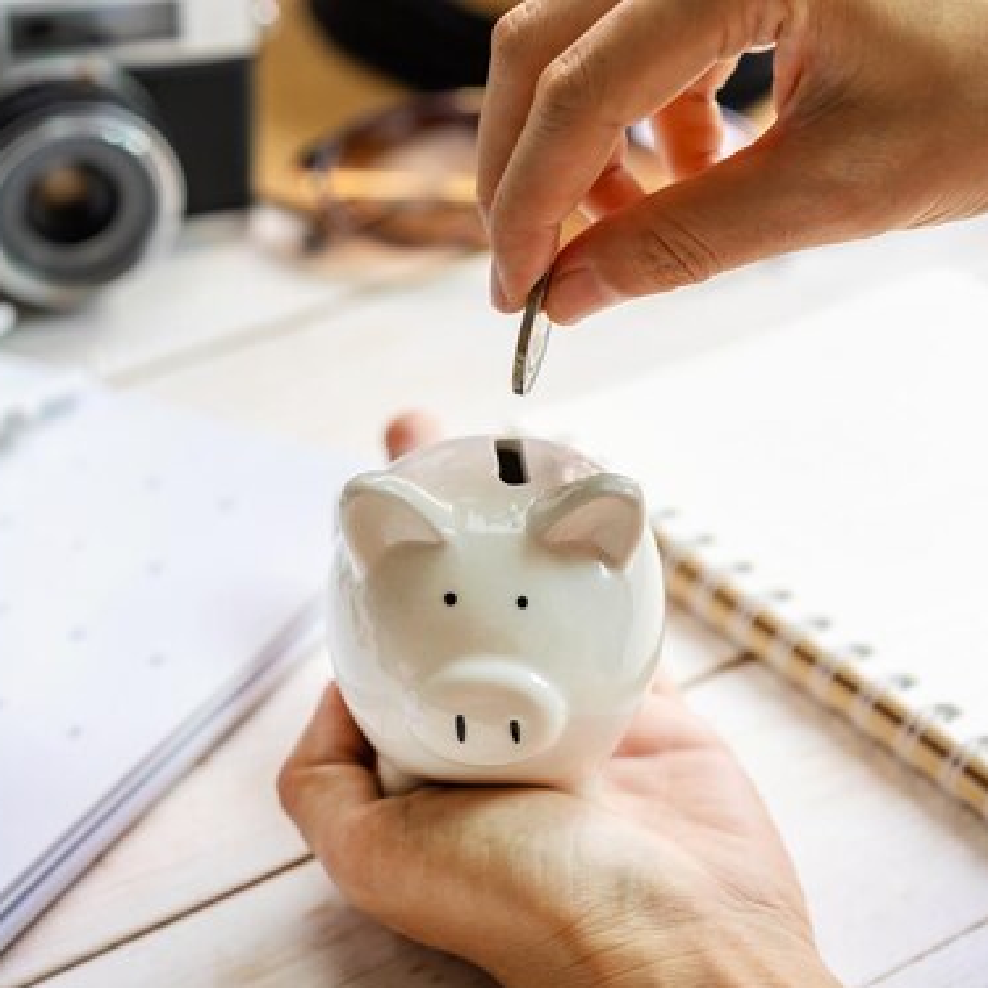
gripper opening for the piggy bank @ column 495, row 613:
6.7 cm
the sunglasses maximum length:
13.3 cm
